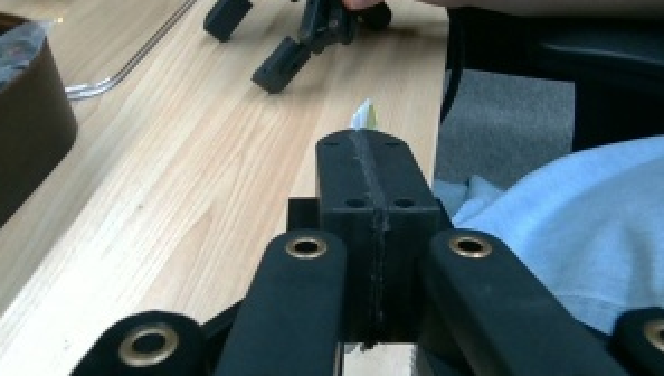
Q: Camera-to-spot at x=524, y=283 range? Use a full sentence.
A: The camera sees the spot at x=524, y=283 at a depth of 70 mm.
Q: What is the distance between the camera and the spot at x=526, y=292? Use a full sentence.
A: Along the camera's viewing axis, the spot at x=526, y=292 is 68 mm out.
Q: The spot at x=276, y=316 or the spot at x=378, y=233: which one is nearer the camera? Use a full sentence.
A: Between the spot at x=276, y=316 and the spot at x=378, y=233, the lens is nearest to the spot at x=276, y=316.
